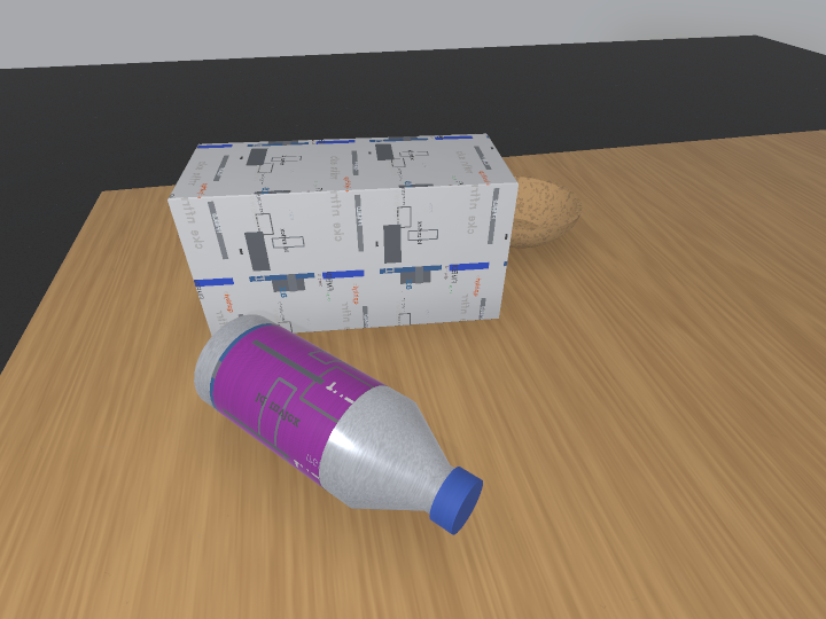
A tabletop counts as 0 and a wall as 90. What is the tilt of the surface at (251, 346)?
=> approximately 9 degrees
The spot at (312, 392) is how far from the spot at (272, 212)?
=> approximately 5.2 inches
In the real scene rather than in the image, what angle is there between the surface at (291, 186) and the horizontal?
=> approximately 0 degrees
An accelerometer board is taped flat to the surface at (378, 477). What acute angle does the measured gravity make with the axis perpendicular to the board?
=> approximately 60 degrees
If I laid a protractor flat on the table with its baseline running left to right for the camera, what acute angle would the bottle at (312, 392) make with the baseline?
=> approximately 36 degrees
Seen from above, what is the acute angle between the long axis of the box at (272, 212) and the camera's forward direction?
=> approximately 83 degrees
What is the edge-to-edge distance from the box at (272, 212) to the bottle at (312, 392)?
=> approximately 1.4 inches
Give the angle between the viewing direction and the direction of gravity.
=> approximately 51 degrees
